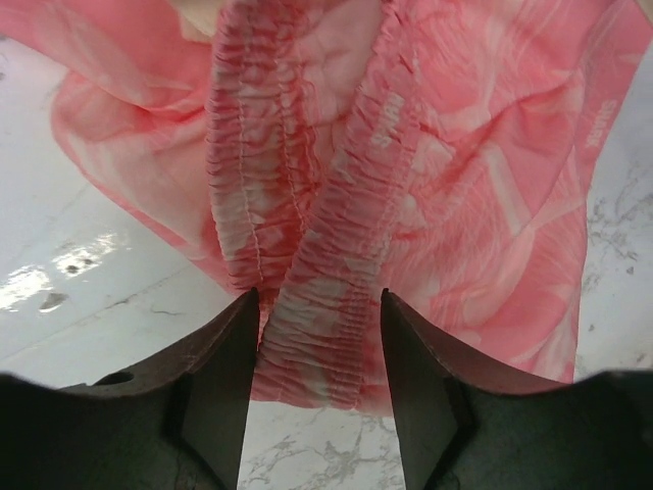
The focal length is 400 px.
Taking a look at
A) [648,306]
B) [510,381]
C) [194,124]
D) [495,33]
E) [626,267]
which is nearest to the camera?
[510,381]

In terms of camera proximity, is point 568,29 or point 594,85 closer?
point 568,29

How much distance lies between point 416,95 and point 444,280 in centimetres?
7.4

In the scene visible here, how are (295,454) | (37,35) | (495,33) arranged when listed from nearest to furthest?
(37,35) < (495,33) < (295,454)

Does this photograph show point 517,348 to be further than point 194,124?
Yes

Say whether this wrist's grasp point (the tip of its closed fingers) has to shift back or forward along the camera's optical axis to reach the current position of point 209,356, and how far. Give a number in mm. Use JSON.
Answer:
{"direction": "back", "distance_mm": 63}

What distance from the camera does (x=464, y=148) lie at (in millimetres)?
160

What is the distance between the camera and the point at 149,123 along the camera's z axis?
0.411 ft

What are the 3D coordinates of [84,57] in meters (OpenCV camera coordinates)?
(-0.066, -0.052, 0.109)

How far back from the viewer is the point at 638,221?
10.23 inches

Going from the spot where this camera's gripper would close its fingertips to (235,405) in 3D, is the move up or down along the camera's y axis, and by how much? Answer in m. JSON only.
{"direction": "down", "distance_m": 0.021}

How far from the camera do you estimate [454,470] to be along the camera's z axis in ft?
0.226

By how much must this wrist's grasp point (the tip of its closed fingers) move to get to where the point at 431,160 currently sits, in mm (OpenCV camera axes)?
(44, -54, 7)

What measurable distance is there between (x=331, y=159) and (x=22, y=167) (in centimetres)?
10.4

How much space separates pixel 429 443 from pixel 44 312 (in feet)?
0.475

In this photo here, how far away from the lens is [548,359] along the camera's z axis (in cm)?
19.0

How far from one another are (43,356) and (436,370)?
0.500 ft

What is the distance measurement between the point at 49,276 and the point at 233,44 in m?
0.107

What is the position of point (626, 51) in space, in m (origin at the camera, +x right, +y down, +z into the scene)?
(0.148, -0.095, 0.194)

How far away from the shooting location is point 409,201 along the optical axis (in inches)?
6.11

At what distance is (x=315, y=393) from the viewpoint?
14.0cm

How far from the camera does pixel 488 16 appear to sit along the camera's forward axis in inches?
6.00

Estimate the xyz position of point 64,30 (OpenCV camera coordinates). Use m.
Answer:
(-0.068, -0.057, 0.103)

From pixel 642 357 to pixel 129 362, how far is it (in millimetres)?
369

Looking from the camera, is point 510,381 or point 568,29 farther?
point 568,29

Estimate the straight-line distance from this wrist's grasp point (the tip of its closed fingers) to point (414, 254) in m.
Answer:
0.043

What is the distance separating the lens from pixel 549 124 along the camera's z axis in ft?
0.540
